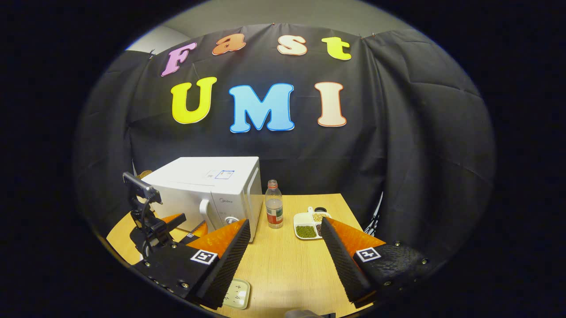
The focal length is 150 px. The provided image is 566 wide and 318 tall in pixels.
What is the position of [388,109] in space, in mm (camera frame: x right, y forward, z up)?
(561, 550, 318)

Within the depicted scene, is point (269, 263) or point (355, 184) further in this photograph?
point (355, 184)

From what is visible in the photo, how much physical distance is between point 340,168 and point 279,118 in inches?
17.96

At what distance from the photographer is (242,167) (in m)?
0.458

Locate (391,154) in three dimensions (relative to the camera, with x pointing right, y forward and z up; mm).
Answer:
(557, 579, 47)

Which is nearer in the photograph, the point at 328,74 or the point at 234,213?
the point at 234,213

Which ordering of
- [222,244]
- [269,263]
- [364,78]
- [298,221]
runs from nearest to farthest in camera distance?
[222,244]
[269,263]
[298,221]
[364,78]

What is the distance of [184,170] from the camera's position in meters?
0.414

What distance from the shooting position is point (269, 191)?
42.5cm

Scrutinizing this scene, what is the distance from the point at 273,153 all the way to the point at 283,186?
21.3cm

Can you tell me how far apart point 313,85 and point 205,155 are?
0.736 meters

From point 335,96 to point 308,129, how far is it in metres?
0.265

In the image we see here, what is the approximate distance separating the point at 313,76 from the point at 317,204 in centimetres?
75.2

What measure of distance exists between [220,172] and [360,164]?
2.289ft

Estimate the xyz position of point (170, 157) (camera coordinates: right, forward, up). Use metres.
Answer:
(-0.713, 0.679, 0.038)

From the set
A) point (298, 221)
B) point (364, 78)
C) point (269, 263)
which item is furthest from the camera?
point (364, 78)

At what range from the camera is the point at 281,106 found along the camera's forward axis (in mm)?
672

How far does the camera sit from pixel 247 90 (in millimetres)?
637

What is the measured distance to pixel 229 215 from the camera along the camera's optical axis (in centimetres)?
32.4

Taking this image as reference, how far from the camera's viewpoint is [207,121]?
664 mm

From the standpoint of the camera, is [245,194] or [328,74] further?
[328,74]

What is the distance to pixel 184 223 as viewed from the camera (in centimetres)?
34.3

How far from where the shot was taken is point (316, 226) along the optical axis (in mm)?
450
